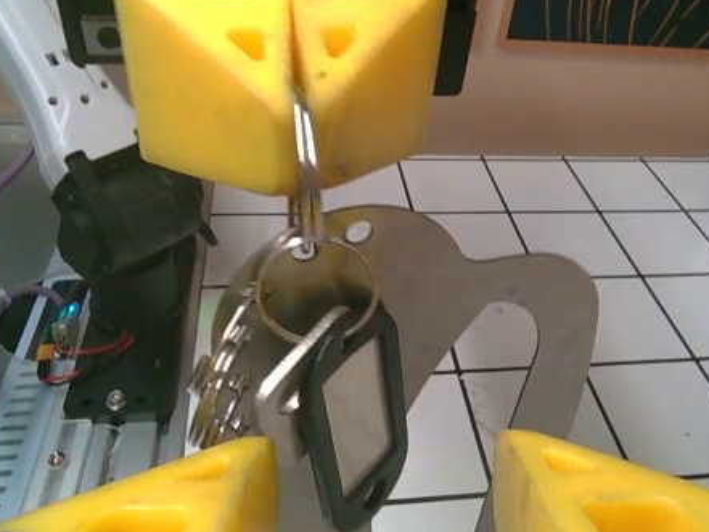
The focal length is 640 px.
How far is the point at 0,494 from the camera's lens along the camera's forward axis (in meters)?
0.39

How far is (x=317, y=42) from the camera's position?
0.09 meters

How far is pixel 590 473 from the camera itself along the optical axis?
0.248 feet

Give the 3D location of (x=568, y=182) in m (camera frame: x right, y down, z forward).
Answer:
(0.239, -0.093, 0.698)

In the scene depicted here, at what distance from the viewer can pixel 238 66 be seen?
0.08 meters

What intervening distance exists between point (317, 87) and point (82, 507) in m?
0.06

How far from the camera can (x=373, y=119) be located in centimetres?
9.2

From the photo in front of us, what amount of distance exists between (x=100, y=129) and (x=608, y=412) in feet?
1.32

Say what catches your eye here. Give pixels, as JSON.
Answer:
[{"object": "keys", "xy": [224, 380]}, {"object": "round split ring", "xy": [320, 275]}, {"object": "black-framed tag", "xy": [354, 410]}, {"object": "flat metal plate", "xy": [532, 307]}, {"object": "thin metal keyring", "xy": [306, 171]}]

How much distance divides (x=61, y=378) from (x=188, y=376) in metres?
0.09

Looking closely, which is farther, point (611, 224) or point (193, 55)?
point (611, 224)

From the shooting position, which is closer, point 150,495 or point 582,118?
point 150,495

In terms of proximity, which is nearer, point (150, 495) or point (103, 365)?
point (150, 495)

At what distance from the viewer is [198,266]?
55.3 centimetres

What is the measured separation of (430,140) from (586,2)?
23.7cm

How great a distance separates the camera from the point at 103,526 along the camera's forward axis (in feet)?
0.23

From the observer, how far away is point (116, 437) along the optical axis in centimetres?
42.9

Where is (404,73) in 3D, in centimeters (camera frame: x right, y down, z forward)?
(0.7, -2.9, 9.3)
